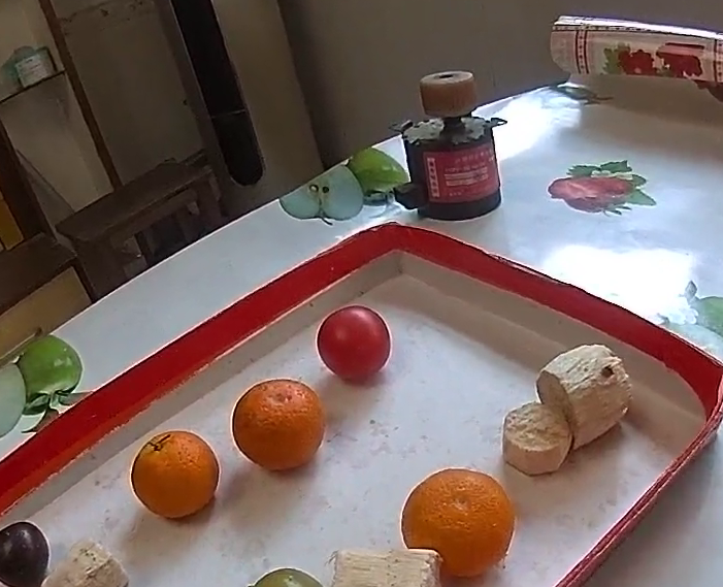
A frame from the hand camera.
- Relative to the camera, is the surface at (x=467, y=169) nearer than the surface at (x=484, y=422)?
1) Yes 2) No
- 2) No
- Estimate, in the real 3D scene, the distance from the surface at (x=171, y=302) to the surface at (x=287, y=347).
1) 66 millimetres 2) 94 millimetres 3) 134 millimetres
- 2) 94 millimetres
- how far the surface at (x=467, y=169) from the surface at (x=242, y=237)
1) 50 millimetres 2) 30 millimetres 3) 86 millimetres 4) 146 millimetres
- 4) 146 millimetres
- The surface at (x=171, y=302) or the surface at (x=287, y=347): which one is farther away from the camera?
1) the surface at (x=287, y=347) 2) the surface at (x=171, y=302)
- 2) the surface at (x=171, y=302)
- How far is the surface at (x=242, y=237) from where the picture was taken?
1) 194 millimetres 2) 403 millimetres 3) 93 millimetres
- 2) 403 millimetres
